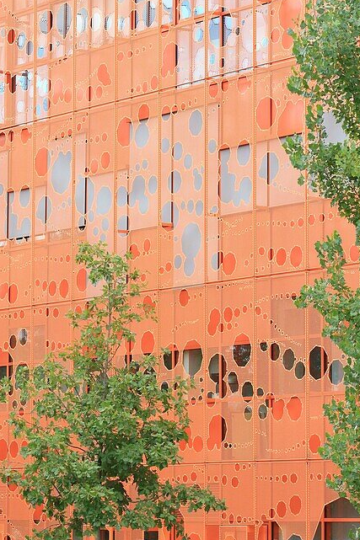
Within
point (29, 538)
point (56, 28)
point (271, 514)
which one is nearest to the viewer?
point (29, 538)

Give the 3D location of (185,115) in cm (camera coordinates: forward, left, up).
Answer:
(3078, -11, 275)

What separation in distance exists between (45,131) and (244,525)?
967 cm

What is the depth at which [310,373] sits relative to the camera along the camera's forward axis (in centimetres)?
2782

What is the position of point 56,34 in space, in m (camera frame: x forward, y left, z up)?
(34.09, 2.46, 4.66)

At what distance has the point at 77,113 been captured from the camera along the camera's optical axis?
33.4 m

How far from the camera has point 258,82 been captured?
96.5ft

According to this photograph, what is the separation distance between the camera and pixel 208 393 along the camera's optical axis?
2968 cm

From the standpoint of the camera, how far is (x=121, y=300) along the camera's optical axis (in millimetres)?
24431

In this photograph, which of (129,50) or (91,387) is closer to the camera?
(91,387)

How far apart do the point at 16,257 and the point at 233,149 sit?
261 inches

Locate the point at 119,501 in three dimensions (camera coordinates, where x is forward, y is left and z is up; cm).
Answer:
(2383, 84, -320)

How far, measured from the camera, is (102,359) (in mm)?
24105

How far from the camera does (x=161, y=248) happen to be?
30.9 m

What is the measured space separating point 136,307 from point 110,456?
7419 millimetres

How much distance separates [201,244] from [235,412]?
3.06m

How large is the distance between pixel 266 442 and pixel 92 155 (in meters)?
7.36

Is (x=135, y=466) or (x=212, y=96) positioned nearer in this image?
(x=135, y=466)

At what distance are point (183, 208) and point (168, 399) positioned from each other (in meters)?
6.96

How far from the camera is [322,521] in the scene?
2732 cm

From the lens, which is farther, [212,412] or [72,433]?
[212,412]

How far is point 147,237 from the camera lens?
31225 millimetres

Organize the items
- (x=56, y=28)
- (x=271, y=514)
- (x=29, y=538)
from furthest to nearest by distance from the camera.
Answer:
(x=56, y=28)
(x=271, y=514)
(x=29, y=538)
